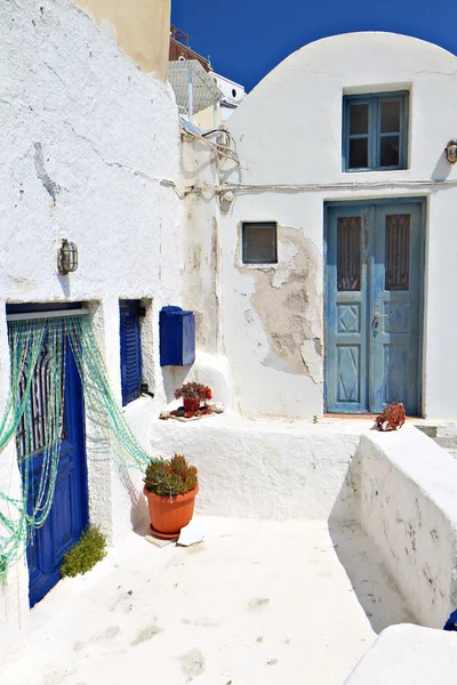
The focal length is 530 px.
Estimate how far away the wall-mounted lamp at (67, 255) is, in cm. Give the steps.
Opposite edges: (65, 239), (65, 275)
Real size ≈ 24.7 cm
Apparent size = 275 - 239 = 36 px
Depth = focal length × real size / apparent size = 530 × 24.7 / 36 = 363.6 cm
